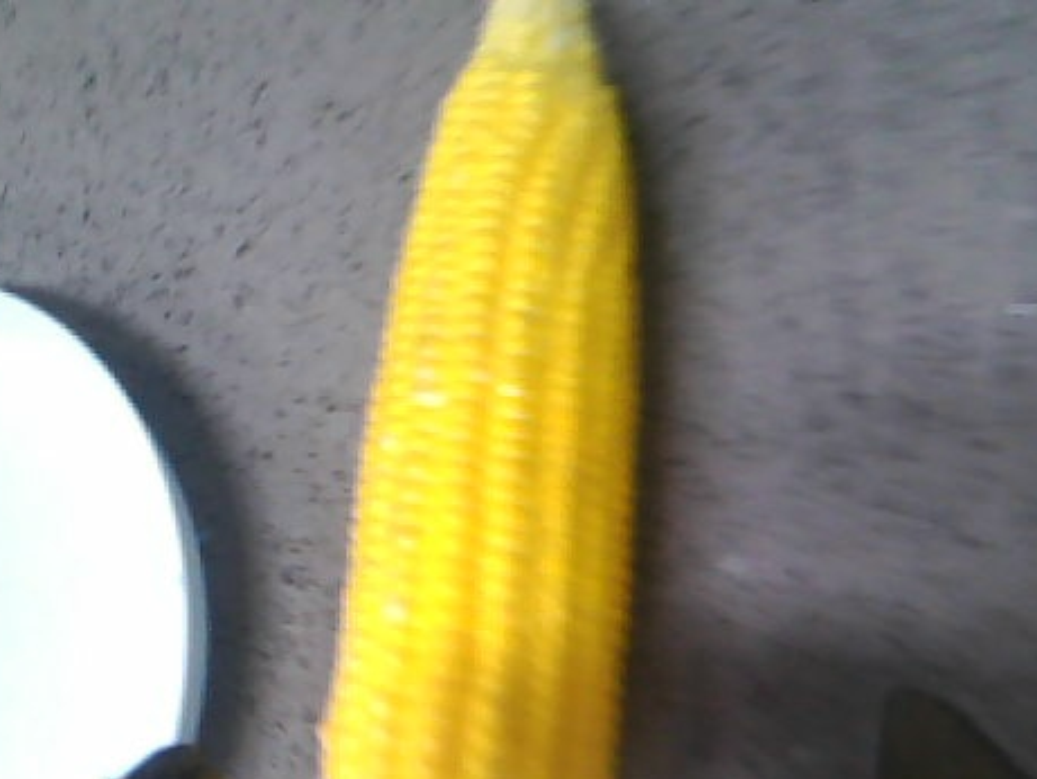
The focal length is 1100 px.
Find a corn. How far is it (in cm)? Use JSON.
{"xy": [469, 737], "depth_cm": 17.8}
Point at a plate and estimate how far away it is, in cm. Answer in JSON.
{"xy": [14, 618], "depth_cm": 26.0}
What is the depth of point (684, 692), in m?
0.215
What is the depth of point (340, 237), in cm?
25.9
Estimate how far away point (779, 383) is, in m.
0.222
